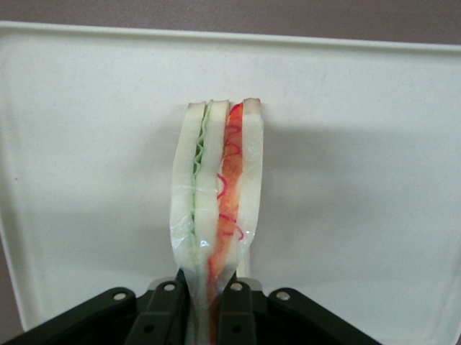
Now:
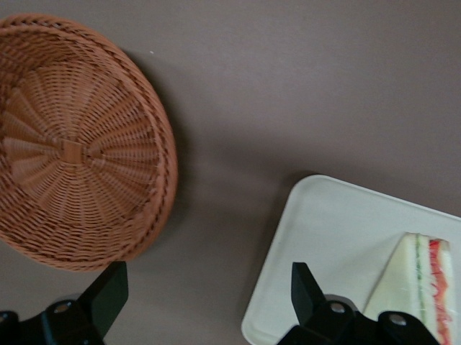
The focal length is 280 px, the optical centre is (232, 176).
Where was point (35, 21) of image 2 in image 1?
out of view
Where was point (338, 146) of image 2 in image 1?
out of view
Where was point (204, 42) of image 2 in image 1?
out of view
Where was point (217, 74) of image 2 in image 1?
out of view
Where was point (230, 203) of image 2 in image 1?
out of view
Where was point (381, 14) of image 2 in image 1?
out of view
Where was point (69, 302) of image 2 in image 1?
on the gripper
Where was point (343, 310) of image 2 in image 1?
on the gripper
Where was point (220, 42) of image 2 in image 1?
out of view
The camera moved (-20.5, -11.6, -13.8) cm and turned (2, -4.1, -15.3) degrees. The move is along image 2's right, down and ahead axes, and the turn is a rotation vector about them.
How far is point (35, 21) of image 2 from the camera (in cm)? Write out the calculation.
Same point in image 1: out of view, so can't triangulate
Depth ≈ 27.8 cm
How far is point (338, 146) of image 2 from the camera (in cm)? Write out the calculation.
Same point in image 1: out of view, so can't triangulate
Depth ≈ 32.1 cm
